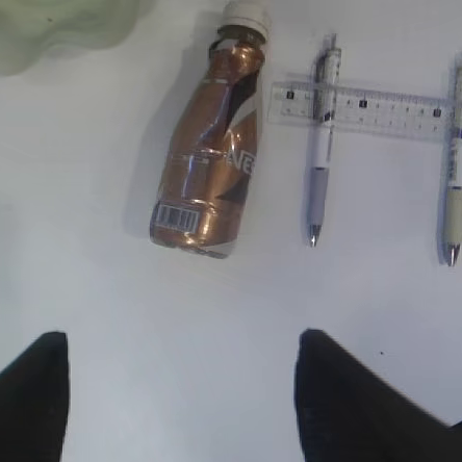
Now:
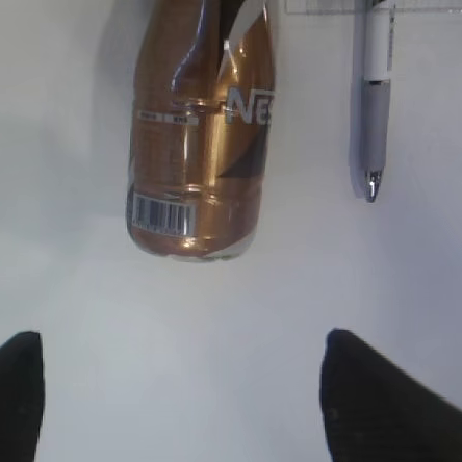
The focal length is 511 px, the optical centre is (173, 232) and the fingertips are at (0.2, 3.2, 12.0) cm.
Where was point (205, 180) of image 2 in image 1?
[208, 198]
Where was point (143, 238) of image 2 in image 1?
[160, 234]
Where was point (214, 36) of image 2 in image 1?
[224, 117]
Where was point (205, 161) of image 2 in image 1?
[209, 186]
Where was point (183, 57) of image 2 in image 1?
[205, 126]
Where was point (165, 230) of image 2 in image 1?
[177, 227]
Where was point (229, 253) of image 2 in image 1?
[216, 251]
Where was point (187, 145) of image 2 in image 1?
[200, 175]
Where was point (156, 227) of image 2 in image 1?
[171, 225]
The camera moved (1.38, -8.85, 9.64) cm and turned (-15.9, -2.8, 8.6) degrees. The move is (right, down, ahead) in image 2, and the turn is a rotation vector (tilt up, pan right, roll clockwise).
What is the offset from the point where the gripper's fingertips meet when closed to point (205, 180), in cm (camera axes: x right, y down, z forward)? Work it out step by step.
Match in image 1: (208, 198)
Lens distortion: small
Without the rotation = (208, 198) rotated by (15.9, 2.8, -8.6) degrees = (219, 42)
Disparity in y = 42 - 180 = -138 px
Pixels from centre = 42 - 232 = -190 px
Depth = (focal length * move down - pixels from centre * move ahead) / disparity = (511 * (-8.85) - (-190) * 9.64) / (-138) = (-4522.35 - (-1831.6)) / (-138) = -2690.75 / (-138) = 19.5 cm
Right of the camera = (x - centre x) * depth / focal length = (205 - 173) * 19.5 / 511 = 1.2 cm
Down from the camera = (y - centre y) * depth / focal length = (180 - 232) * 19.5 / 511 = -2.0 cm
From the fingertips = (right, down, depth) - fingertips = (1.2, -2.0, 19.5) - (0.2, 3.2, 12.0) = (1.0, -5.2, 7.5) cm
Would the fingertips close on that exact spot? no
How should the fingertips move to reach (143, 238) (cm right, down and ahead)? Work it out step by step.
Match in image 1: (160, 234)
Lens distortion: small
Without the rotation = (160, 234) rotated by (15.9, 2.8, -8.6) degrees = (175, 89)
Disparity in y = 89 - 238 = -149 px
Pixels from centre = 89 - 232 = -143 px
Depth = (focal length * move down - pixels from centre * move ahead) / disparity = (511 * (-8.85) - (-143) * 9.64) / (-149) = (-4522.35 - (-1378.52)) / (-149) = -3143.83 / (-149) = 21.1 cm
Right of the camera = (x - centre x) * depth / focal length = (143 - 173) * 21.1 / 511 = -1.2 cm
Down from the camera = (y - centre y) * depth / focal length = (238 - 232) * 21.1 / 511 = 0.2 cm
From the fingertips = (right, down, depth) - fingertips = (-1.2, 0.2, 21.1) - (0.2, 3.2, 12.0) = (-1.4, -3.0, 9.1) cm
Would the fingertips close on that exact spot? no
